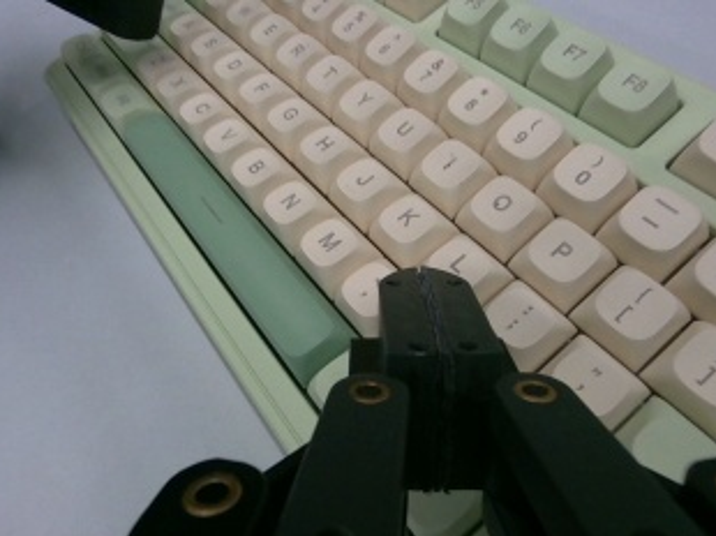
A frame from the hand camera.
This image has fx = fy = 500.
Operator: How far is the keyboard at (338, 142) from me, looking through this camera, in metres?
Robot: 0.147 m.
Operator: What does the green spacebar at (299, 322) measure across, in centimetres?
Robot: 1.7 cm.
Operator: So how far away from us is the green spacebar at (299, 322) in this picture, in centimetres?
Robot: 12.3 cm.
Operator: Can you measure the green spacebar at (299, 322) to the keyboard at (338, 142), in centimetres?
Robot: 5.7 cm.
